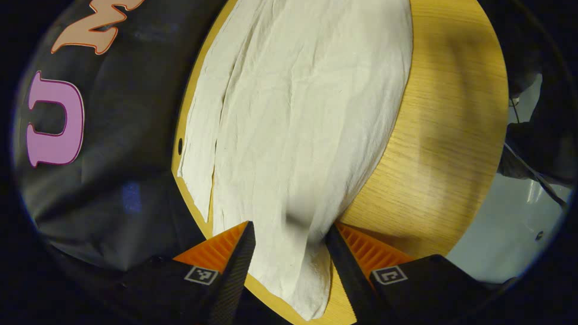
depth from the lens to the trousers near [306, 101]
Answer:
Its depth is about 0.149 meters.
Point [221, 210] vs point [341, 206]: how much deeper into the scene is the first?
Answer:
Roughly 0.144 meters farther from the camera.
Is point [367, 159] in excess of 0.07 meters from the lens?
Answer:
Yes.
